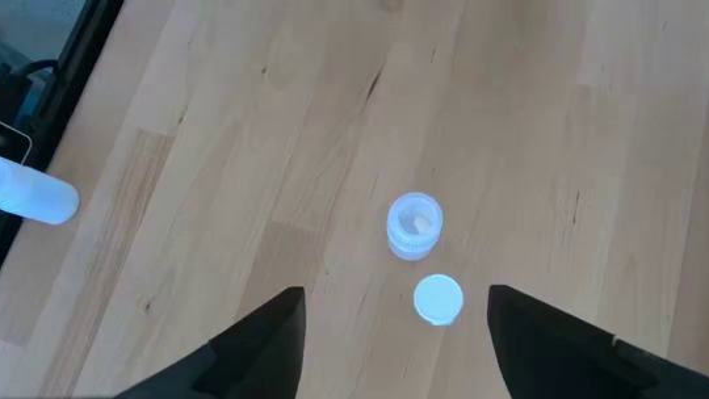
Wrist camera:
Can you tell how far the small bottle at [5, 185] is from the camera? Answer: 272 millimetres.
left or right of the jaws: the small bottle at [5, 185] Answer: Left.
